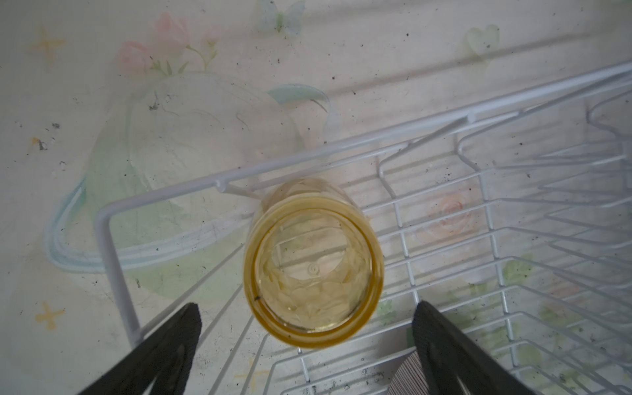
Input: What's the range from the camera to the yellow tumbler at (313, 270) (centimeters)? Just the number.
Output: 21.2
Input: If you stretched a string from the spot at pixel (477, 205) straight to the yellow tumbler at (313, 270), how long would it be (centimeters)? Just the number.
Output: 17.4
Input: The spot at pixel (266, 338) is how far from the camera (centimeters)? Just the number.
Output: 21.0
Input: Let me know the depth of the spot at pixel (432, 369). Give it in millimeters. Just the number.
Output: 84
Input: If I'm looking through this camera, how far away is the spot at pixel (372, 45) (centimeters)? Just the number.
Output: 20.5
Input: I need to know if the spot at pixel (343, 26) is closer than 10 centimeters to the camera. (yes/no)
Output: No
